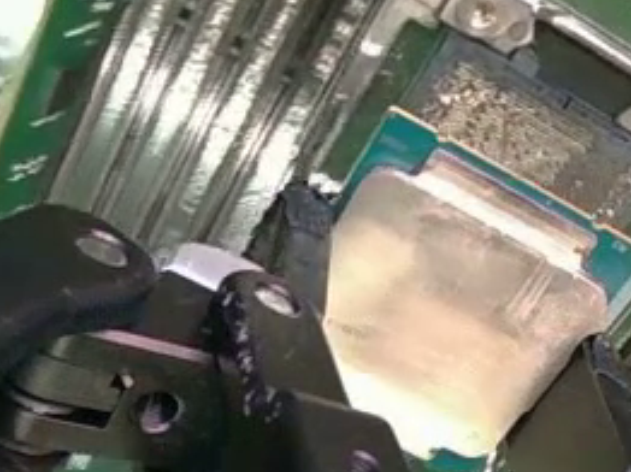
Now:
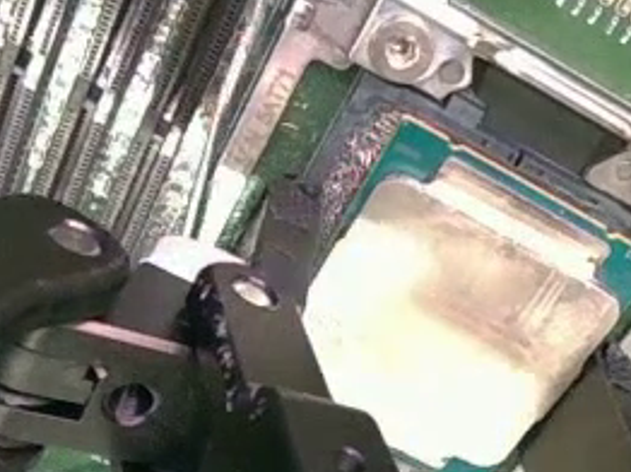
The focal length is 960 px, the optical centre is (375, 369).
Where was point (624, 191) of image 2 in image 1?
out of view
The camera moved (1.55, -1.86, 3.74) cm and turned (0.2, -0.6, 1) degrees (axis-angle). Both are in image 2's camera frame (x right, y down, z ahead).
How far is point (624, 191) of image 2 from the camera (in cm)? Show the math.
Match in image 1: out of view, so can't triangulate
Depth by eye ≈ 14.1 cm
